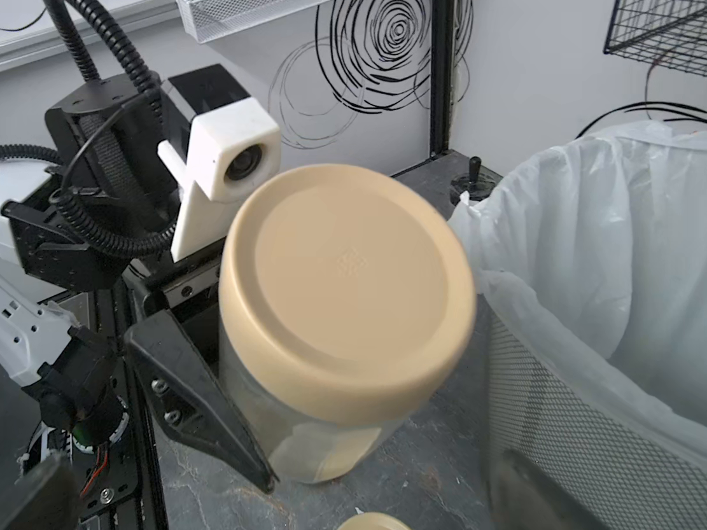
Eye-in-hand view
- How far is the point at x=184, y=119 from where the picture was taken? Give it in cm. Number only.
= 15.2
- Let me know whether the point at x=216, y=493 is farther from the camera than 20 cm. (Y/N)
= Y
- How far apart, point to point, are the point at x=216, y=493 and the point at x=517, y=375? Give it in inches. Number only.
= 13.8
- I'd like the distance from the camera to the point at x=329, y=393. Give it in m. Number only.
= 0.119
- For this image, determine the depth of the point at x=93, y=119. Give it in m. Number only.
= 0.201
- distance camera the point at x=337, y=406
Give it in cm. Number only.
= 12.2
